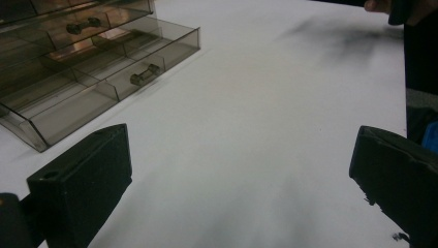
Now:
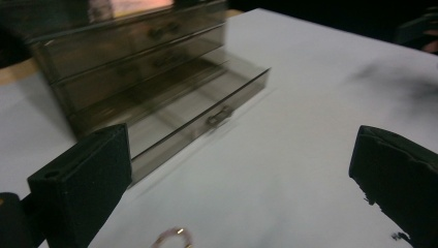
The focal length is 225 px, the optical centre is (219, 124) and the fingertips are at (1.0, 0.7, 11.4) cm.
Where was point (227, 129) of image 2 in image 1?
[157, 87]
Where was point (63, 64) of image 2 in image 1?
out of view
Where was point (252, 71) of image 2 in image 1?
[181, 31]
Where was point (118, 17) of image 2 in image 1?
out of view
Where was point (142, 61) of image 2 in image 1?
[50, 25]
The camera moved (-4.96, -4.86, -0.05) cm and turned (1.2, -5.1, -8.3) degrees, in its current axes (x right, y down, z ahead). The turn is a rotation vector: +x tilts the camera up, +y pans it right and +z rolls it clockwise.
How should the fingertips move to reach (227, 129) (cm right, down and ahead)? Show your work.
In image 1: (157, 87)
Lens distortion: small
With the camera's turn undone = (157, 87) rotated by (-1.2, 5.1, 8.3) degrees = (184, 86)
Disparity in x = 184 - 227 = -43 px
Pixels from centre = 184 - 219 = -35 px
Depth = (focal length * move right - pixels from centre * move ahead) / disparity = (225 * (-4.96) - (-35) * (-0.05)) / (-43) = (-1116 - 1.75) / (-43) = -1117.75 / (-43) = 26.0 cm
Right of the camera = (x - centre x) * depth / focal length = (227 - 219) * 26.0 / 225 = 0.9 cm
Down from the camera = (y - centre y) * depth / focal length = (129 - 124) * 26.0 / 225 = 0.6 cm
From the fingertips = (right, down, depth) - fingertips = (0.9, 0.6, 26.0) - (1.0, 0.7, 11.4) = (-0.1, -0.1, 14.6) cm
Would closing now pinch that exact spot? no
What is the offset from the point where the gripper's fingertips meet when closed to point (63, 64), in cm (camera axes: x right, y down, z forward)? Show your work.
In image 1: out of view, so can't triangulate
Depth by eye ≈ 17.6 cm
Right of the camera = (x - centre x) * depth / focal length = (63 - 219) * 17.6 / 225 = -12.2 cm
Down from the camera = (y - centre y) * depth / focal length = (64 - 124) * 17.6 / 225 = -4.7 cm
From the fingertips = (right, down, depth) - fingertips = (-12.2, -4.7, 17.6) - (1.0, 0.7, 11.4) = (-13.2, -5.4, 6.2) cm
Would closing now pinch that exact spot? no
